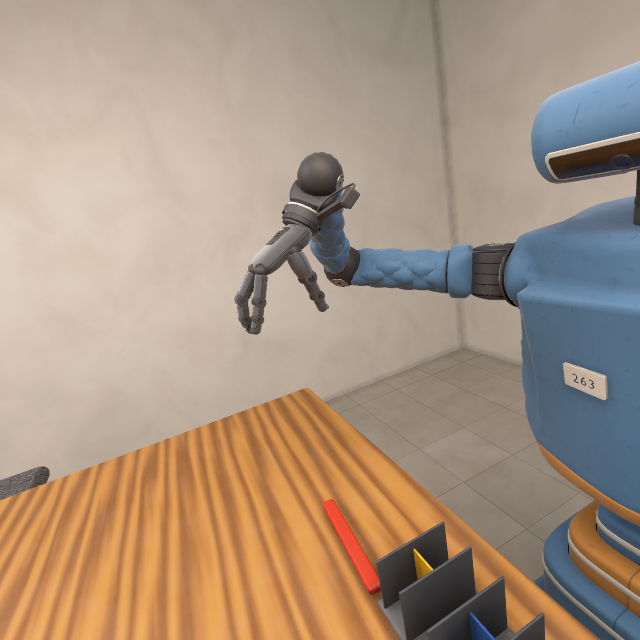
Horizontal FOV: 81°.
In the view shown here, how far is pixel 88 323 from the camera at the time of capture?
1.89m

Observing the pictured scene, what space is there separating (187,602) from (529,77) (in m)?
2.58

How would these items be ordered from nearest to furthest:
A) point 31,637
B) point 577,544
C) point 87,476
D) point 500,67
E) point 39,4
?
point 31,637, point 577,544, point 87,476, point 39,4, point 500,67

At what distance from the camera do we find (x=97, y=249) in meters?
1.85

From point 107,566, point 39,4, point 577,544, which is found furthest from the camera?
point 39,4

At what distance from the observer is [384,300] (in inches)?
102.64

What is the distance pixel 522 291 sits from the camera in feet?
1.97

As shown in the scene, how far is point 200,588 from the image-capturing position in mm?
544

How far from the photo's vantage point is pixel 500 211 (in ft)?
7.73

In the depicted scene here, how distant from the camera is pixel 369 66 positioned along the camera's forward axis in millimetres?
2271

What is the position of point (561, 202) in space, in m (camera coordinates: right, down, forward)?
(1.300, -0.632, 2.004)

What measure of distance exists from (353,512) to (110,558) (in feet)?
1.37

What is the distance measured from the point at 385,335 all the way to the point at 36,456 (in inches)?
84.18

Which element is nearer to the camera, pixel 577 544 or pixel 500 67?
pixel 577 544

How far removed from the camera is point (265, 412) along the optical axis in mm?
1025

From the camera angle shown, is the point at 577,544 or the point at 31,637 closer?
the point at 31,637

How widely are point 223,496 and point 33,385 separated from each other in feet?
5.42

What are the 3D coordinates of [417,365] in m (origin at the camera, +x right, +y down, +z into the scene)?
(0.741, 0.346, 2.832)

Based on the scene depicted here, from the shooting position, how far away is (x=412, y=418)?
7.088 feet

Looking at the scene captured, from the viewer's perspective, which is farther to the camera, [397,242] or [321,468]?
[397,242]

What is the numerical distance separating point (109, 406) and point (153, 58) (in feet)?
5.81

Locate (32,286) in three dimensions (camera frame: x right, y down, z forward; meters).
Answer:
(-1.363, -0.159, 1.765)

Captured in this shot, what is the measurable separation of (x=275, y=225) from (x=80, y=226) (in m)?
0.99
